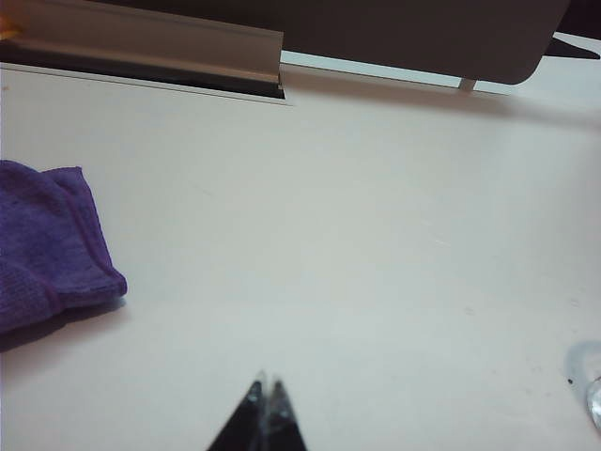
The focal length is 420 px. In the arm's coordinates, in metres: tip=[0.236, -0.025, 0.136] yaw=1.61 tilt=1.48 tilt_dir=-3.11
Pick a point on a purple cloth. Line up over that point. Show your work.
Purple cloth: at (42, 241)
Spot straight below the gripper: below the picture
Error right in the picture ~ -0.146 m
Error up in the picture ~ 0.158 m
Picture right, in the arm's axes = (cos(yaw), sin(yaw)) = (cos(1.61), sin(1.61)) = (-0.039, 0.999)
Picture up, in the arm's axes = (-sin(yaw), cos(yaw)) = (-0.999, -0.039)
Move = error right * picture right + error up * picture up = -0.146 * (-0.039, 0.999) + 0.158 * (-0.999, -0.039) = (-0.152, -0.152) m
Goal = tip + move = (0.236, -0.025) + (-0.152, -0.152) = (0.084, -0.177) m
Distance to move = sqrt((-0.152)**2 + (-0.152)**2) = 0.215 m
Lined up already (within 0.02 m)? 0.215 >= 0.02, so no
